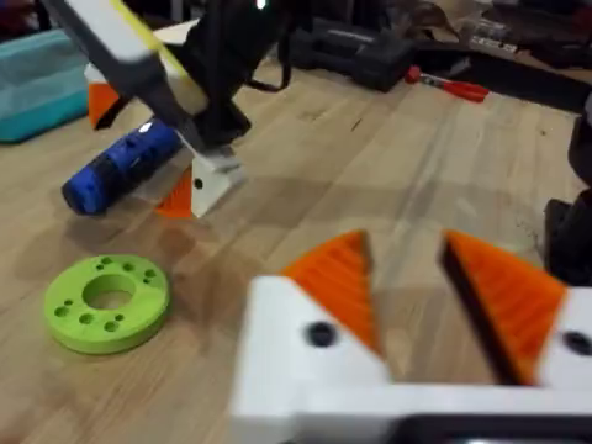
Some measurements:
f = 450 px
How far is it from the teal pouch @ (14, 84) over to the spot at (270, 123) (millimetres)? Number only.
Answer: 323
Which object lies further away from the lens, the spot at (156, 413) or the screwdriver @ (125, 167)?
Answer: screwdriver @ (125, 167)
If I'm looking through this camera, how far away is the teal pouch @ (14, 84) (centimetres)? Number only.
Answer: 52.4
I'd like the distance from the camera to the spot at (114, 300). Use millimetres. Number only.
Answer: 356
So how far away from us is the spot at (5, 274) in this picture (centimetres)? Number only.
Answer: 36.9
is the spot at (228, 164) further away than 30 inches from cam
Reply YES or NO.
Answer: NO
